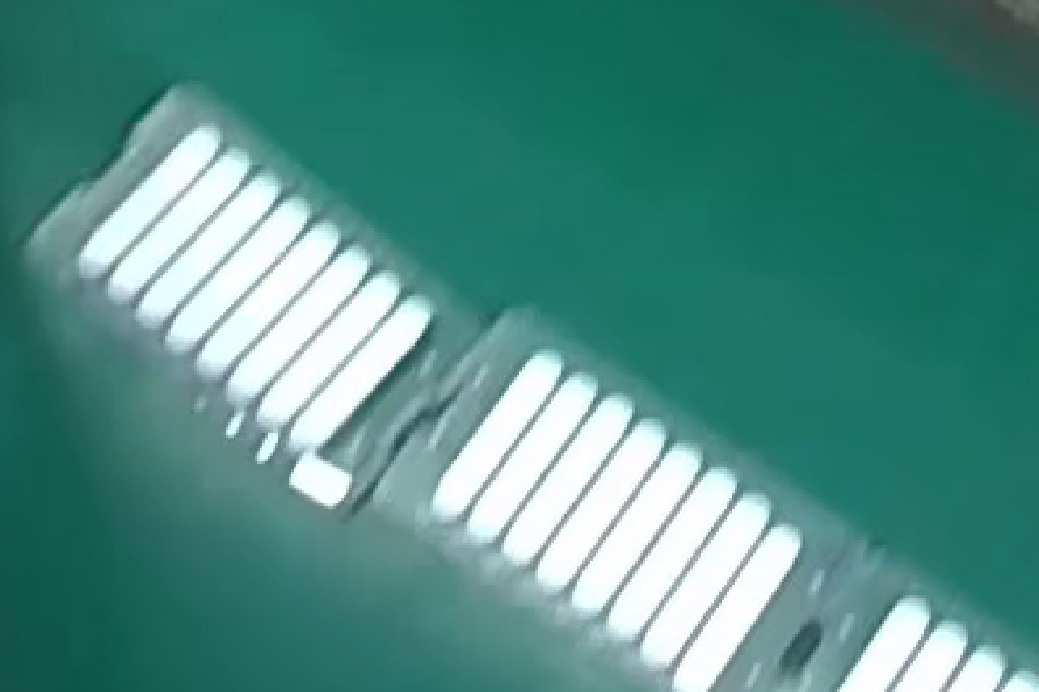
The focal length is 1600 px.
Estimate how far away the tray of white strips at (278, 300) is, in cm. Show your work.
Edges: (106, 165), (414, 432)
True size ≈ 11.9 cm
Size in pixels = √((414 - 106)² + (432 - 165)²) = 408 px
Distance from the camera = focal length × true size / size in pixels = 1600 × 11.9 / 408 = 46.7 cm
